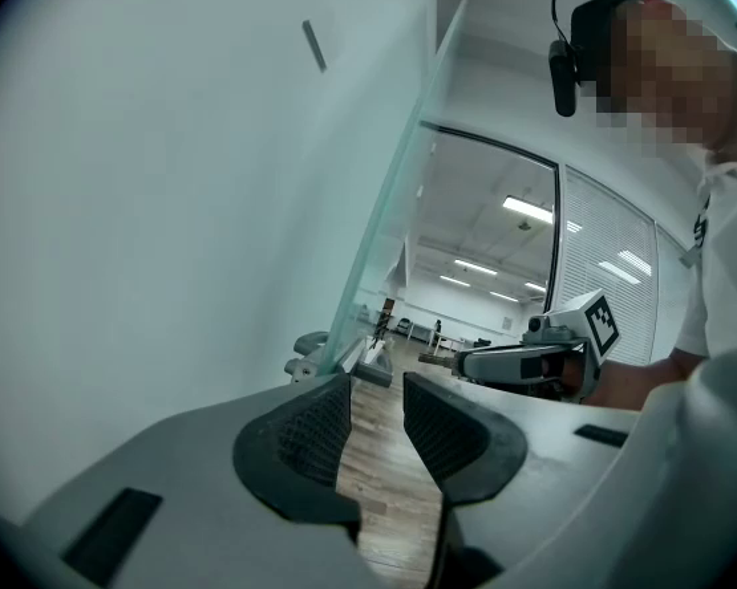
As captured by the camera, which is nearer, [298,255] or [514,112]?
[298,255]

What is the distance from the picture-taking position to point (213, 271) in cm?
18.9

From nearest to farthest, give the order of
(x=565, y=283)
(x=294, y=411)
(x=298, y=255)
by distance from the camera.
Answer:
1. (x=294, y=411)
2. (x=298, y=255)
3. (x=565, y=283)

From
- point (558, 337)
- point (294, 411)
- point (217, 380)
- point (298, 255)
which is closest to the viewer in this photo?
point (294, 411)

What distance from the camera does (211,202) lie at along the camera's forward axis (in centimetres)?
15.8

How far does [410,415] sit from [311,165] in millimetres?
334

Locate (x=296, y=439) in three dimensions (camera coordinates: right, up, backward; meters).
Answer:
(-0.028, -0.057, -0.067)

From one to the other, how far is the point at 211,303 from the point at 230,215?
0.329ft

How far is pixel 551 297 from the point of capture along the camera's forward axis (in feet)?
2.665

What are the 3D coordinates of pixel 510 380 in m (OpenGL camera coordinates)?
(0.125, -0.079, -0.149)

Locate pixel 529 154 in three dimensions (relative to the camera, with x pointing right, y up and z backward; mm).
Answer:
(1008, 872, -871)

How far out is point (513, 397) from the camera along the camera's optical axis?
66 mm

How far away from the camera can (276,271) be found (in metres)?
0.290

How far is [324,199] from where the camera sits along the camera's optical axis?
0.341 m

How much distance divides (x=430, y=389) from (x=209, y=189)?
0.238 m

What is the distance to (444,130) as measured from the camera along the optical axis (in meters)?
0.985

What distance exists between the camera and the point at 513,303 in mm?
3853

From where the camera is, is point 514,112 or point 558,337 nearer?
point 558,337

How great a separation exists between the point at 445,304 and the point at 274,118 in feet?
14.362

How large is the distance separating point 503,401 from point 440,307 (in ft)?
14.368

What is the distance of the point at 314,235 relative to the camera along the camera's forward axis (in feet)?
1.153

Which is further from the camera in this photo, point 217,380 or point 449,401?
point 217,380

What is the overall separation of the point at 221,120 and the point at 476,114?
4.972ft
